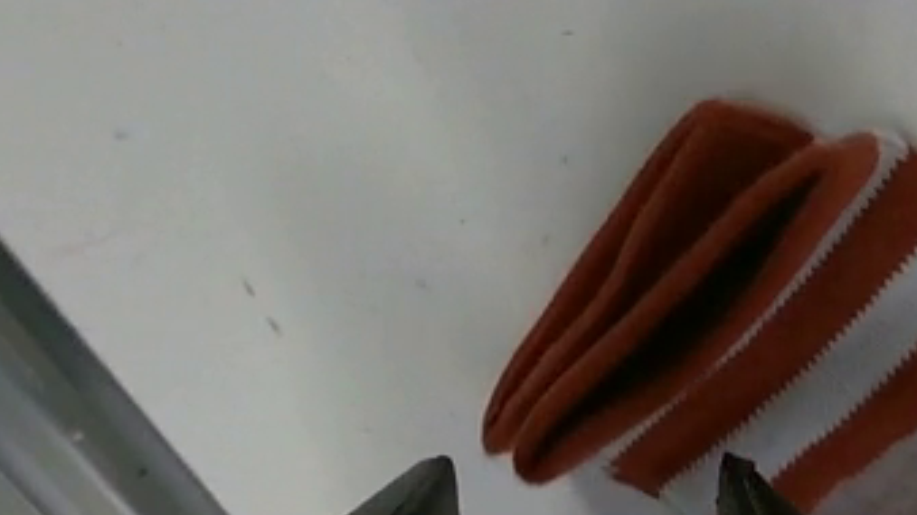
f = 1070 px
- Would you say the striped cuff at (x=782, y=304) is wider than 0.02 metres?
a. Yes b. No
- a.
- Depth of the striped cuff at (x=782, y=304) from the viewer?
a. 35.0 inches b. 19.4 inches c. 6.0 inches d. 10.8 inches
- c.
